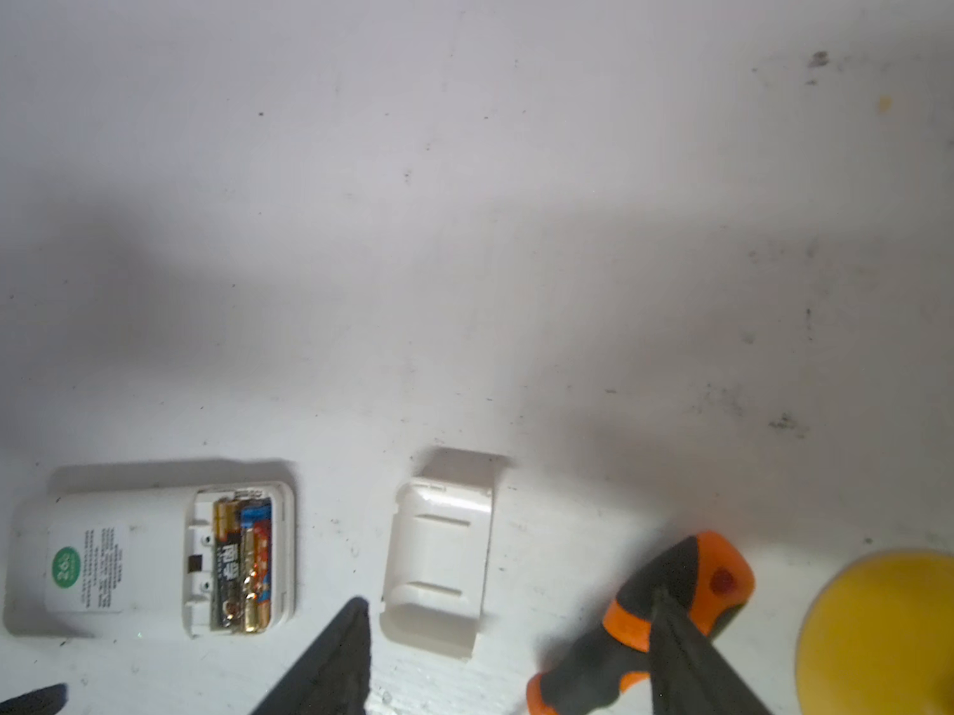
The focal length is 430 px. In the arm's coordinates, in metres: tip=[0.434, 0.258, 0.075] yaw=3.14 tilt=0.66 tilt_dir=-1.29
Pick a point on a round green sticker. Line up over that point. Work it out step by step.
Round green sticker: at (67, 564)
Spot straight below the gripper: (543, 553)
Offset right in the picture ≈ -0.191 m
Offset up in the picture ≈ -0.007 m
Picture right, in the arm's axes = (cos(yaw), sin(yaw)) = (cos(3.14), sin(3.14)) = (-1.000, 0.002)
Picture up, in the arm's axes = (-sin(yaw), cos(yaw)) = (-0.002, -1.000)
Move = offset right × picture right + offset up × picture up = -0.191 × (-1.000, 0.002) + (-0.007) × (-0.002, -1.000) = (0.191, 0.007) m
Goal = tip + move = (0.434, 0.258) + (0.191, 0.007) = (0.625, 0.265) m
Length of the move = √(0.191² + 0.007²) = 0.191 m
Lined up to begin with (within 0.02 m)? 0.191 ≥ 0.02, so no
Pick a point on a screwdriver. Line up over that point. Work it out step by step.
Screwdriver: at (702, 572)
Spot straight below the gripper: (543, 553)
Offset right in the picture ≈ 0.049 m
Offset up in the picture ≈ 0.000 m
Picture right, in the arm's axes = (cos(yaw), sin(yaw)) = (cos(3.14), sin(3.14)) = (-1.000, 0.002)
Picture up, in the arm's axes = (-sin(yaw), cos(yaw)) = (-0.002, -1.000)
Move = offset right × picture right + offset up × picture up = 0.049 × (-1.000, 0.002) + 0.000 × (-0.002, -1.000) = (-0.049, 0.000) m
Goal = tip + move = (0.434, 0.258) + (-0.049, 0.000) = (0.385, 0.258) m
Length of the move = √((-0.049)² + 0.000²) = 0.049 m
Lined up to begin with (within 0.02 m)? 0.049 ≥ 0.02, so no
